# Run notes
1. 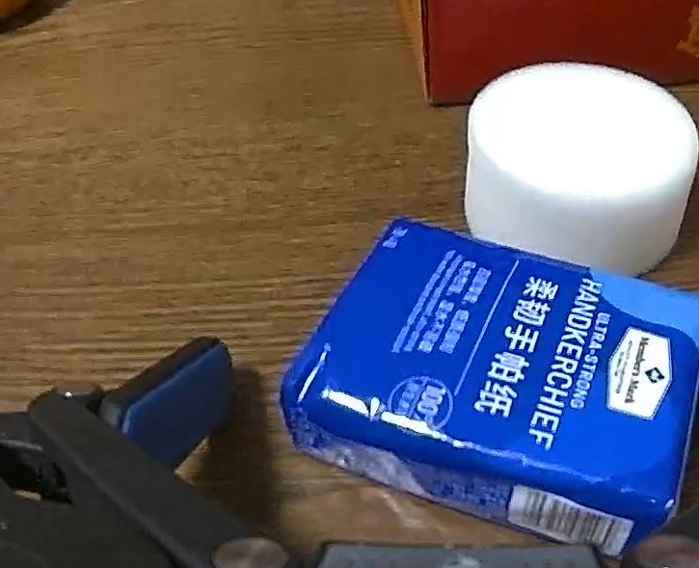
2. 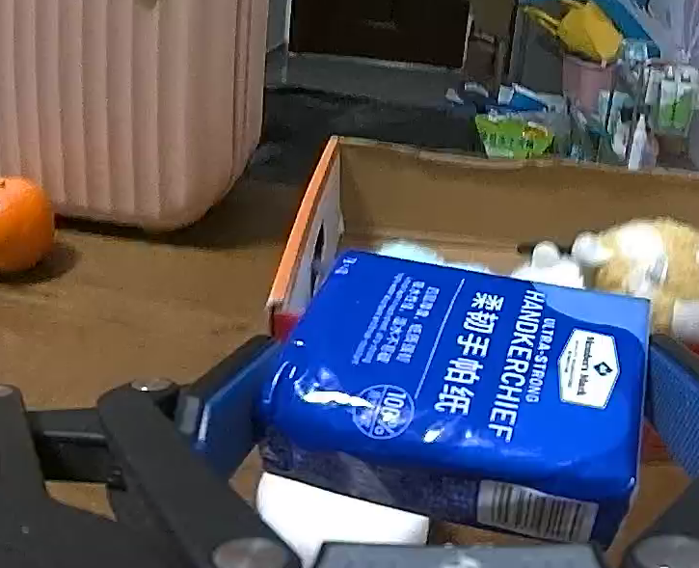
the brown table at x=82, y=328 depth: 38.0 centimetres.
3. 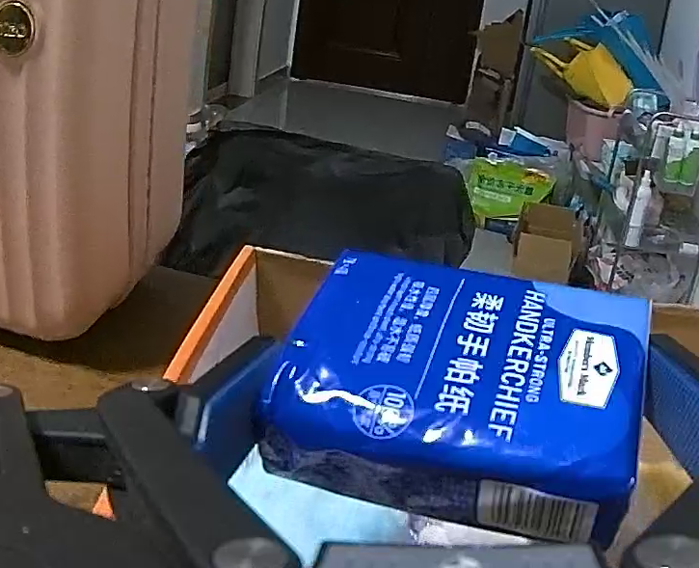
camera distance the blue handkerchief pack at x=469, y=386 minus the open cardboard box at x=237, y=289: -22.2 centimetres.
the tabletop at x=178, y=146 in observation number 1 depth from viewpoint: 22.8 centimetres.
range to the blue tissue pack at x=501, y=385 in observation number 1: 12.7 centimetres.
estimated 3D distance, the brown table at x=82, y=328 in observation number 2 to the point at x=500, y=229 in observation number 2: 28.5 centimetres.
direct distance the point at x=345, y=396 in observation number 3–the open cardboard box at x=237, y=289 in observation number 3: 22.9 centimetres.
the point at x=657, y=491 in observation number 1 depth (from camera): 11.0 centimetres.
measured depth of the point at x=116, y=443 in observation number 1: 9.0 centimetres.
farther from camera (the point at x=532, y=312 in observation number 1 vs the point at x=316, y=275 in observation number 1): The point at x=316, y=275 in observation number 1.
